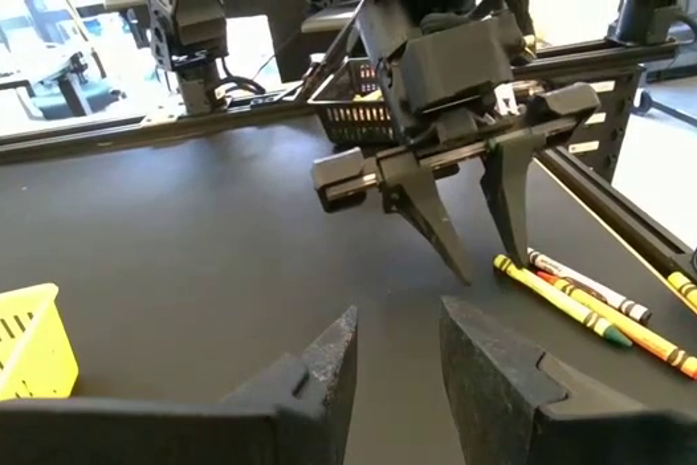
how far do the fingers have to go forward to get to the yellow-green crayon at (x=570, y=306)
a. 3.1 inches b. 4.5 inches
b
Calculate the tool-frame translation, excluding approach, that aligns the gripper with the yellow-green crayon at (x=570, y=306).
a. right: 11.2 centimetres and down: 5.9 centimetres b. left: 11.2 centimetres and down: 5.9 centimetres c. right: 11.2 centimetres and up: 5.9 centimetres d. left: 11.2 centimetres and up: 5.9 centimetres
a
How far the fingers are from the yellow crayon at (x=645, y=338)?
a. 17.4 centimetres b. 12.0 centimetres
a
